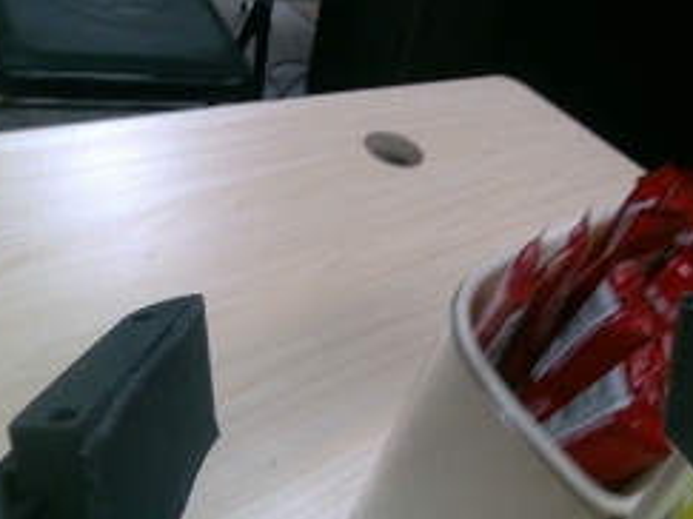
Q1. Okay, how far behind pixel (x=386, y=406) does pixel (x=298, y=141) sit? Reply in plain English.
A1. About 16.0cm further away.

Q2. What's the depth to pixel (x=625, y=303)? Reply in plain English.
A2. I'd say 16.0cm.

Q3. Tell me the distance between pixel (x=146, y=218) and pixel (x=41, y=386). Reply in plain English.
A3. Around 12.2cm, point to point.

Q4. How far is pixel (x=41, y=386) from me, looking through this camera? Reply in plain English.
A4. Approximately 26.9cm.

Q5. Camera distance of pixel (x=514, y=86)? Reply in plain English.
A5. The camera is 65.5cm from pixel (x=514, y=86).

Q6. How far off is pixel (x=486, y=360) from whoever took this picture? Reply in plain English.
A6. I'd say 16.2cm.

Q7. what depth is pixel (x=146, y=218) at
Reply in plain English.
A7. Depth: 36.2cm.

